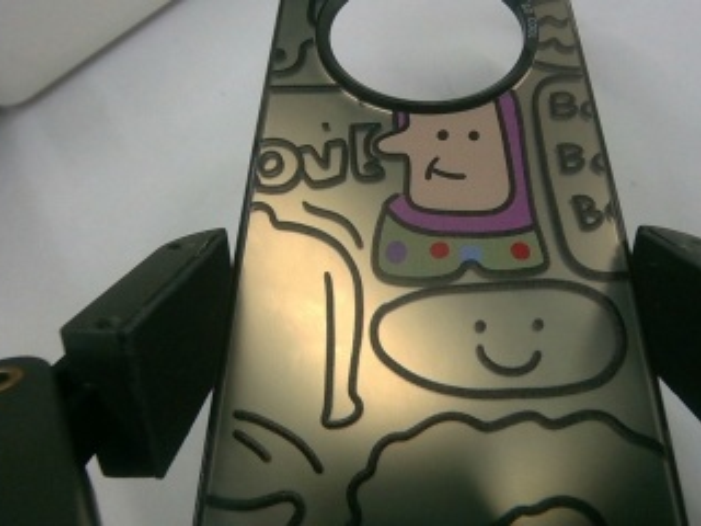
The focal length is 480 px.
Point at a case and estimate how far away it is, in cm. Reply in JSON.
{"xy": [447, 329], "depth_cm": 7.7}
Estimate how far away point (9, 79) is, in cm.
21.9
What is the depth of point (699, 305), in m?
0.074
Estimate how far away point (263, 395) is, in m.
0.078
